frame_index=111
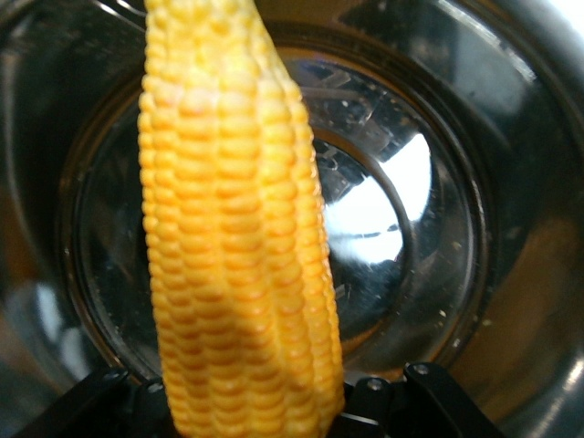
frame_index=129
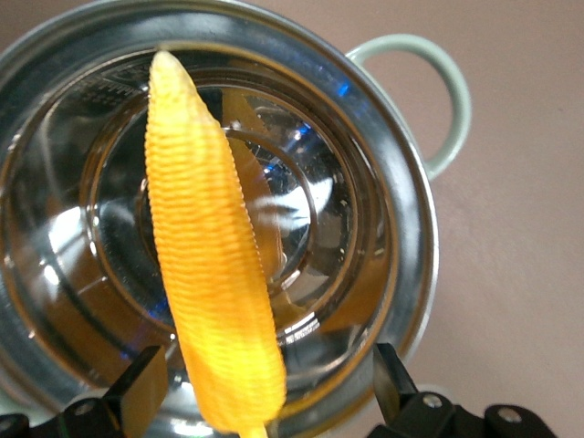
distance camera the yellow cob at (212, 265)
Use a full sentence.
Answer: Relative to the camera, the yellow cob at (212, 265) sits at a depth of 18.4 centimetres.
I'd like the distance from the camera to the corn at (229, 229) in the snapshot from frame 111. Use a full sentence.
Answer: The corn at (229, 229) in the snapshot from frame 111 sits 8.2 centimetres from the camera.
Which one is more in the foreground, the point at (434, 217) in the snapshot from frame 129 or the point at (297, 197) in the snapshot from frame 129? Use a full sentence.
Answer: Of the point at (297, 197) in the snapshot from frame 129 and the point at (434, 217) in the snapshot from frame 129, the one nearer the lens is the point at (434, 217) in the snapshot from frame 129.
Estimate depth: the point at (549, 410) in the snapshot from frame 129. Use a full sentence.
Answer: As far as I can tell, the point at (549, 410) in the snapshot from frame 129 is 33.5 centimetres from the camera.
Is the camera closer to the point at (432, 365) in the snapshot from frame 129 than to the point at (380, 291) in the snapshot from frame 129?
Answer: No
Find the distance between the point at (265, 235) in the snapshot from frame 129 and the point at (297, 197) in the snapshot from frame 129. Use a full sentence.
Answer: The distance separating the point at (265, 235) in the snapshot from frame 129 and the point at (297, 197) in the snapshot from frame 129 is roughly 3.8 centimetres.
